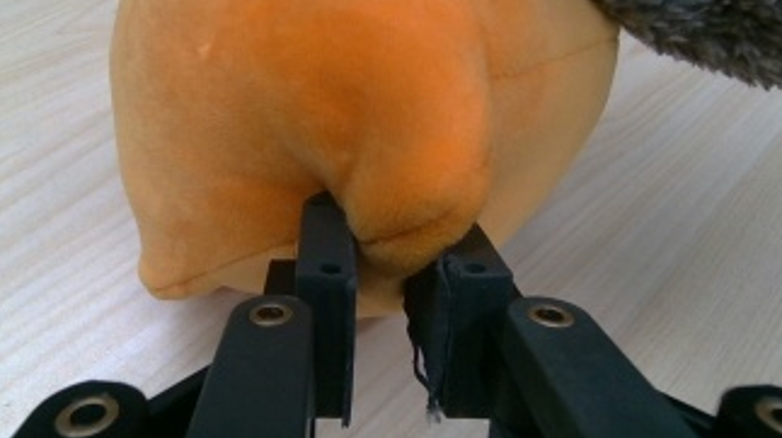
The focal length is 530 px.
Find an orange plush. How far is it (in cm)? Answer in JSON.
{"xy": [364, 56], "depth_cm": 7.0}
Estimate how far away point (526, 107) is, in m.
0.082
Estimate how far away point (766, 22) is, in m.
0.093
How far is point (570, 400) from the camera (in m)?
0.054
